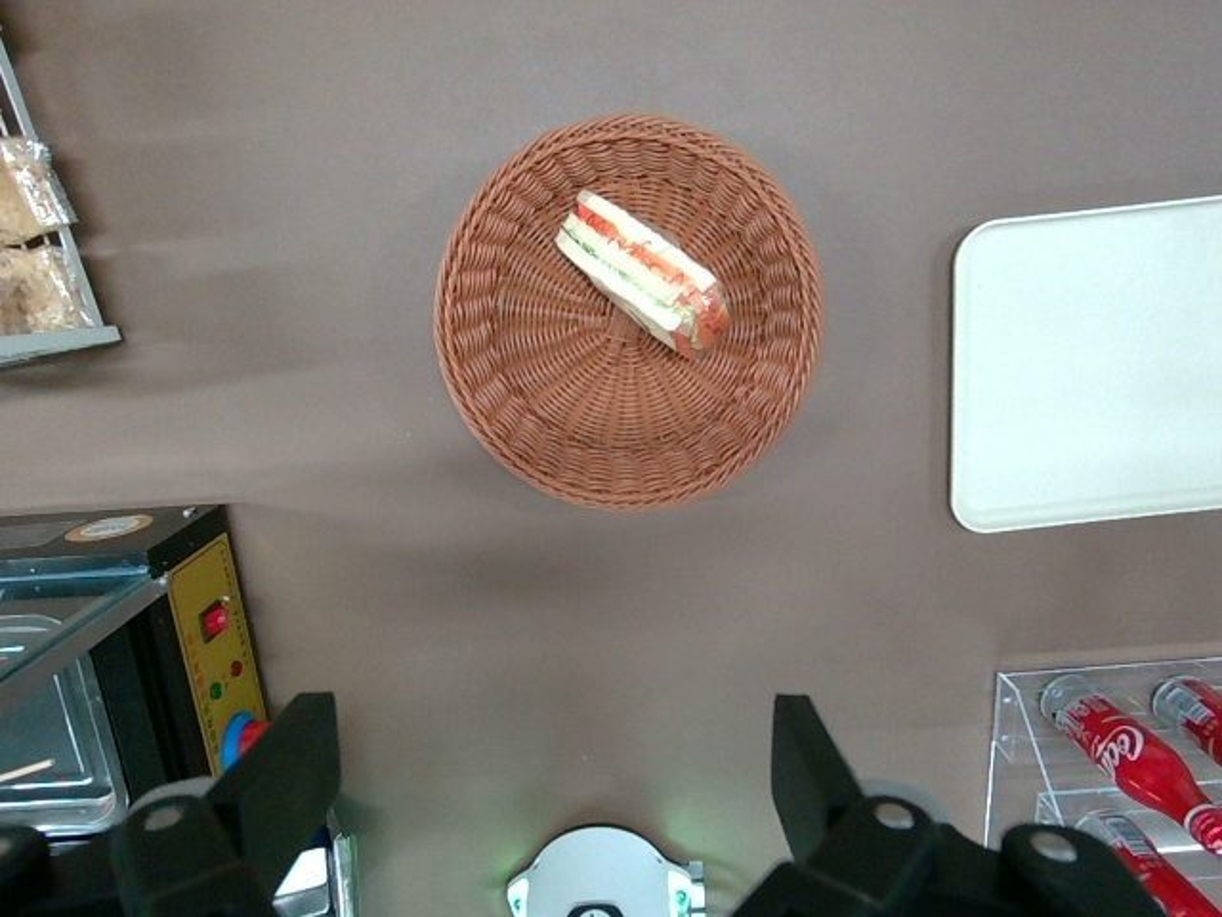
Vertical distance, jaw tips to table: 48 cm.
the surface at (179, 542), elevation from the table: 8 cm.
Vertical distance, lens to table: 62 cm.
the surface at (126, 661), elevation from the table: 13 cm.
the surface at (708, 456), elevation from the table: 4 cm.
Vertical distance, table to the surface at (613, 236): 8 cm.
